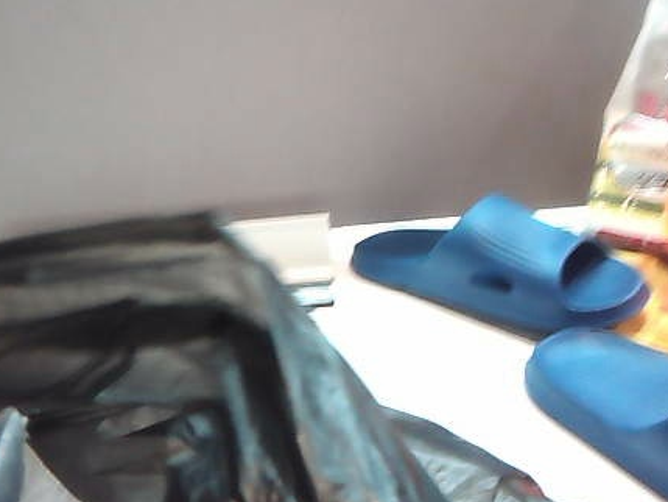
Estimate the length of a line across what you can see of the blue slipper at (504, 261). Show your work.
Physical size: about 10.2 cm
Edge pixels: (485, 319), (524, 207)
Size in the image = sqrt((524 - 485)^2 + (319 - 207)^2) = 119 px
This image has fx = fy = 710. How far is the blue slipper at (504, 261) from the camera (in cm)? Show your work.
Distance from the camera = focal length * physical size / size in the image = 710 * 10.2 / 119 = 60.9 cm
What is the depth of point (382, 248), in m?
0.716
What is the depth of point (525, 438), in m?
0.469
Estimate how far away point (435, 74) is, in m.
0.716
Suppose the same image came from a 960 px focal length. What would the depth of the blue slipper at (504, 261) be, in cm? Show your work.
Distance from the camera = focal length * physical size / size in the image = 960 * 10.2 / 119 = 82.3 cm
